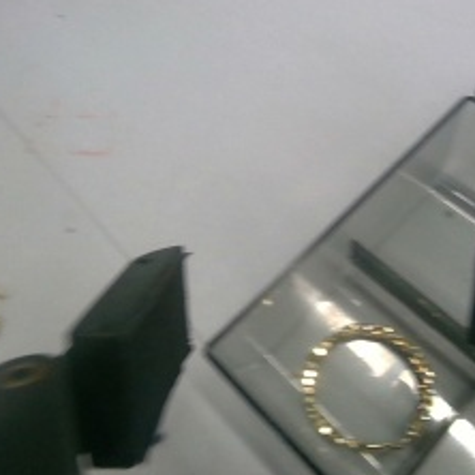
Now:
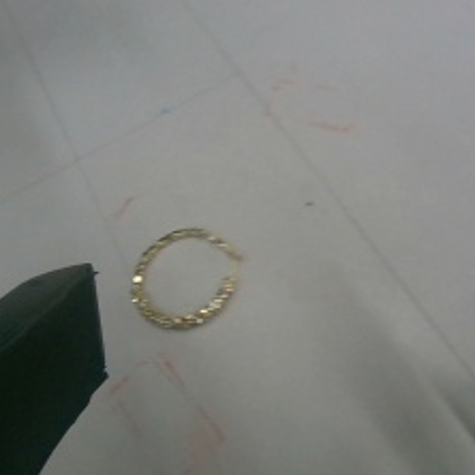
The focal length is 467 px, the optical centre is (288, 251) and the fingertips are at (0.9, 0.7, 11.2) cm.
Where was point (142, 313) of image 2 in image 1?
out of view
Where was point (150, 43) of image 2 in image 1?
out of view
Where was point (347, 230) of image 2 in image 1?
[106, 247]
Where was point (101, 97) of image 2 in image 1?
out of view
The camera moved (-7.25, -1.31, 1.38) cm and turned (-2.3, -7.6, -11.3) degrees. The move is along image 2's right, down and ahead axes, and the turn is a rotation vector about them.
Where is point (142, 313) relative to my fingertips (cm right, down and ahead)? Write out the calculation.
Match in image 1: out of view, so can't triangulate
Depth ≈ 18.8 cm
Right of the camera = (x - centre x) × depth / focal length = (142 - 288) × 18.8 / 467 = -5.9 cm
Down from the camera = (y - centre y) × depth / focal length = (313 - 251) × 18.8 / 467 = 2.5 cm
Offset = (right, down, depth) - fingertips = (-5.9, 2.5, 18.8) - (0.9, 0.7, 11.2) = (-6.8, 1.8, 7.6) cm
Between the fingers? no
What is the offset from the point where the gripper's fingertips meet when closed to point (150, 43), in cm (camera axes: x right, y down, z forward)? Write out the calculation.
Match in image 1: out of view, so can't triangulate
Depth ≈ 25.5 cm
Right of the camera = (x - centre x) × depth / focal length = (150 - 288) × 25.5 / 467 = -7.5 cm
Down from the camera = (y - centre y) × depth / focal length = (43 - 251) × 25.5 / 467 = -11.4 cm
Offset = (right, down, depth) - fingertips = (-7.5, -11.4, 25.5) - (0.9, 0.7, 11.2) = (-8.4, -12.1, 14.3) cm
Between the fingers? no
